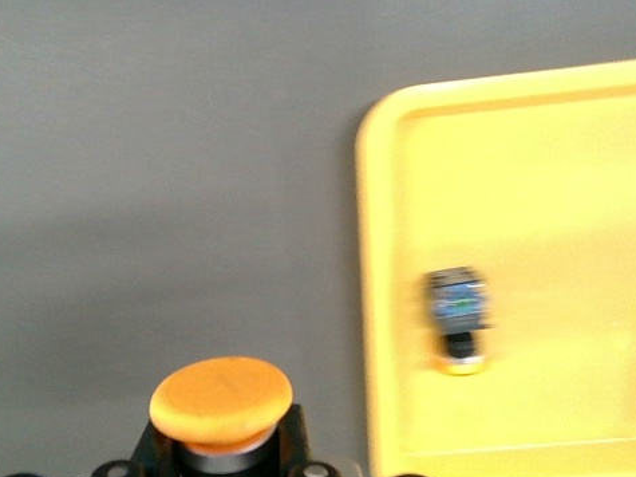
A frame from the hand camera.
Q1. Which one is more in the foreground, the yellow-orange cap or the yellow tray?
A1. the yellow-orange cap

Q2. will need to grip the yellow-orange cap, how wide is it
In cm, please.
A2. 3.8 centimetres

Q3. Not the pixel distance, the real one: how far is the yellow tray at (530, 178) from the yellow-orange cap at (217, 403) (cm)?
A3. 31.6 centimetres

